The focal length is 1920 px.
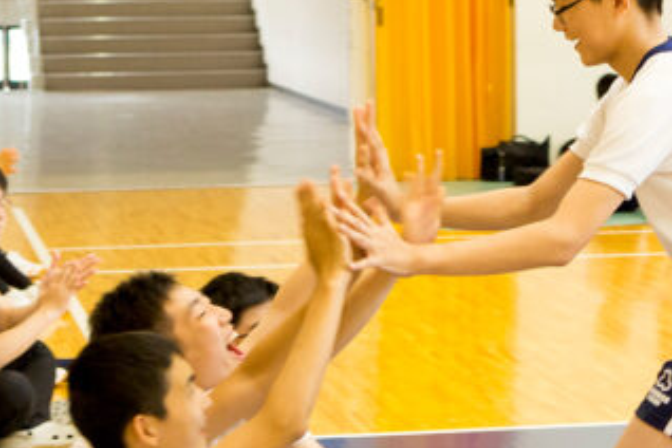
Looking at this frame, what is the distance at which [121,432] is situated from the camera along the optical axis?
2.96 metres

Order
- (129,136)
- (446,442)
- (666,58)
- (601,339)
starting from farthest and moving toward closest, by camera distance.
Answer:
(129,136)
(601,339)
(446,442)
(666,58)

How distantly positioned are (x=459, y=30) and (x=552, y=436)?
6849 mm

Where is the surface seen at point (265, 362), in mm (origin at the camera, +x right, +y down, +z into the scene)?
(-119, 233, 3239)

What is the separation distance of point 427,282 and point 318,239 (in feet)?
21.0

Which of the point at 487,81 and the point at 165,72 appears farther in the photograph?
the point at 165,72

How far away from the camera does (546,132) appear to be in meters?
12.6

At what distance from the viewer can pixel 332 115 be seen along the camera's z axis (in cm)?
1667

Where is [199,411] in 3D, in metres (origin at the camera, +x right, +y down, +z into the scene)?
(-0.21, 0.29, 3.01)

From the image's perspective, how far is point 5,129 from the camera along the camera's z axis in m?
15.9

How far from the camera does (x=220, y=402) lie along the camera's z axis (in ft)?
10.8

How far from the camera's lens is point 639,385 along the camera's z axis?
670 cm

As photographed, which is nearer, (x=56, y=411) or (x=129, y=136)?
(x=56, y=411)

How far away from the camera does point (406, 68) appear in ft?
40.9

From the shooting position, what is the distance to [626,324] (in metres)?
7.88

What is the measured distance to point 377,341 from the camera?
770cm

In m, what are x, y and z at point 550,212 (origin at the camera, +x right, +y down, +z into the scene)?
(0.42, -0.02, 3.77)

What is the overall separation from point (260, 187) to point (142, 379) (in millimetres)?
9179

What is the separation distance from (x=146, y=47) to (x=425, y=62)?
813 centimetres

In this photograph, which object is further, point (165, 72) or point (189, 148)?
point (165, 72)

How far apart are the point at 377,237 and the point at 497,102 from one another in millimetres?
9884

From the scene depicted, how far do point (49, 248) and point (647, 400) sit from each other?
21.7 feet

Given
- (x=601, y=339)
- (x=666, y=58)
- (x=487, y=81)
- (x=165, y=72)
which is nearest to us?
(x=666, y=58)
